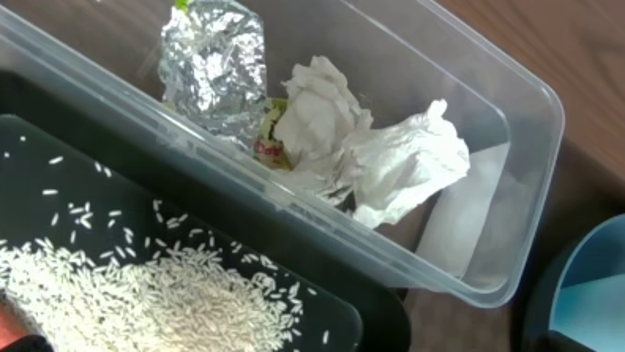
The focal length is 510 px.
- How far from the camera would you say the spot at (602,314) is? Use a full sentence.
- The estimated depth of the spot at (602,314) from the camera is 30.5cm.
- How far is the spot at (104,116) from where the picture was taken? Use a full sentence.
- The distance from the camera to the spot at (104,116) is 25.2cm.
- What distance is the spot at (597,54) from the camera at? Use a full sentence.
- The distance between the lens and the spot at (597,54) is 46.0cm.
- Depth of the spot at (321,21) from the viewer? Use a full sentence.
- The camera sees the spot at (321,21) at a depth of 30.5cm.
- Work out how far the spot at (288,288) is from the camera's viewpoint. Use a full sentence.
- The depth of the spot at (288,288) is 30.3cm.
